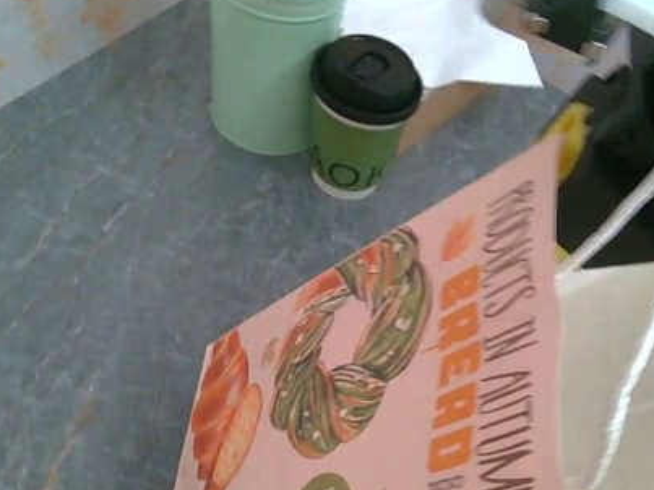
Q: Before I pick it up, is the black lid seen at 364,78 wider than 12 centimeters? Yes or no?
A: No
Q: Work out how far the black lid seen at 364,78 is from the camera's viewpoint. (Unit: centimeters) Reply in plain English.
A: From the lens, the black lid seen at 364,78 is about 48.0 centimeters away.
